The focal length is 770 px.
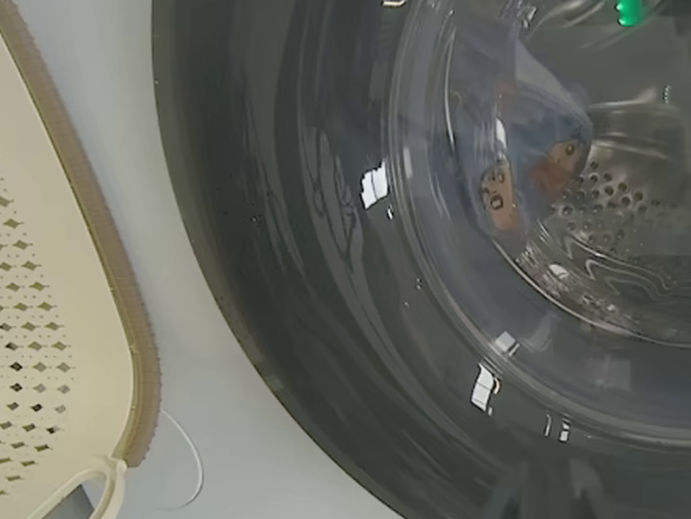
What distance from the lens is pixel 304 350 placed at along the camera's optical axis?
384mm

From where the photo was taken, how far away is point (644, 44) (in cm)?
32.4

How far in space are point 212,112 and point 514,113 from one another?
134 mm

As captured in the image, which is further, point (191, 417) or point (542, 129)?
point (191, 417)

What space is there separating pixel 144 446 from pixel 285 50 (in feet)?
0.81

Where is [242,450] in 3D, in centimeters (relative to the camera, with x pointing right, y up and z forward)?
(-6.5, -12.4, 51.2)

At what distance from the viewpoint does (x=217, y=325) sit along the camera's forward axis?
0.47 meters

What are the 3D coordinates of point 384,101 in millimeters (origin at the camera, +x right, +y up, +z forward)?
(19, 71, 363)

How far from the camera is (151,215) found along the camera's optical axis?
1.511ft

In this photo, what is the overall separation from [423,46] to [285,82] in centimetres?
6.3

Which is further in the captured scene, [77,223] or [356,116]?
[77,223]

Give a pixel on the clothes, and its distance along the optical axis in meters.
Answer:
(519, 156), 0.371 meters

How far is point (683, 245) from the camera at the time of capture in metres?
0.34

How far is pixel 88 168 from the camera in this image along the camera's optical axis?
459 mm

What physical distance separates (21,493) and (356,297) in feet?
0.71

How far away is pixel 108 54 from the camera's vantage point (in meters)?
0.43

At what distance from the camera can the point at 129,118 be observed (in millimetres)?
439

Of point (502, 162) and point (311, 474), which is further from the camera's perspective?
point (311, 474)
